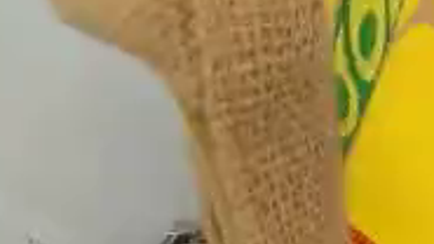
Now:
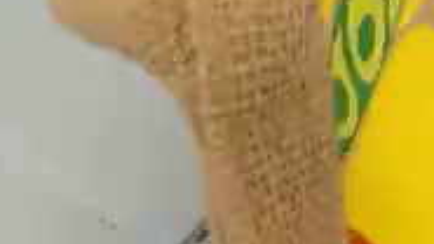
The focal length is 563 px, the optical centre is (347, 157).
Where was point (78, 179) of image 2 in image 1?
[0, 192]
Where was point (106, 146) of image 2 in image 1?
[34, 152]
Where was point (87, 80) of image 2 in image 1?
[8, 71]
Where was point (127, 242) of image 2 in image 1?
out of view
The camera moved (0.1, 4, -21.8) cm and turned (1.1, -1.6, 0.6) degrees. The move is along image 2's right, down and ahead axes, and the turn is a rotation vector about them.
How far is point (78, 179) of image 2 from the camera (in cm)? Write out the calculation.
In image 1: (0, 192)
Lens distortion: small
Without the rotation = (0, 192) rotated by (-1.1, 1.6, -0.6) degrees = (21, 206)
Disparity in x = 21 - 78 = -57 px
Pixels from centre = 21 - 347 = -326 px
Depth = (focal length * move right - pixels from centre * move ahead) / disparity = (563 * 0.1 - (-326) * (-21.8)) / (-57) = (56.3 - 7106.8) / (-57) = -7050.5 / (-57) = 123.7 cm
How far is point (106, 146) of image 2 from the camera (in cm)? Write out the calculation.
In image 1: (34, 152)
Lens distortion: small
Without the rotation = (34, 152) rotated by (-1.1, 1.6, -0.6) degrees = (54, 166)
Disparity in x = 54 - 106 = -52 px
Pixels from centre = 54 - 347 = -293 px
Depth = (focal length * move right - pixels from centre * move ahead) / disparity = (563 * 0.1 - (-293) * (-21.8)) / (-52) = (56.3 - 6387.4) / (-52) = -6331.1 / (-52) = 121.8 cm
